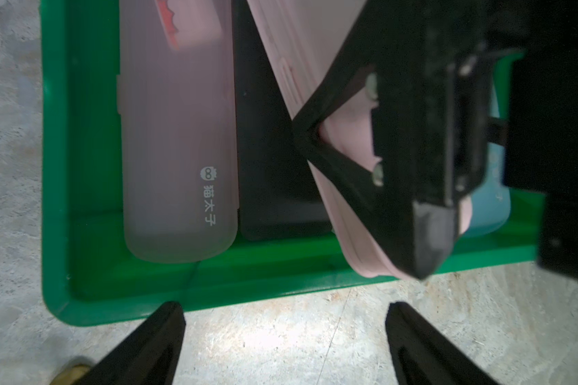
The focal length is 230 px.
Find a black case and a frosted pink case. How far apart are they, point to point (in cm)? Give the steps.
Black case: pixel (269, 169), depth ≈ 16.5 cm
Frosted pink case: pixel (177, 134), depth ≈ 15.9 cm
Offset in the image plane ≈ 6.7 cm
Depth offset = 16.5 − 15.9 = 0.6 cm
Total distance = √(offset in the image plane² + depth offset²) = √(6.7² + 0.6²) = 6.7 cm
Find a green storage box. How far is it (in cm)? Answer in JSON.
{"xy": [209, 294], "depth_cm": 12.2}
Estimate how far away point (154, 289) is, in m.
0.122
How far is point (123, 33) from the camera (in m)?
0.157
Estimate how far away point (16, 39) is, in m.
0.164
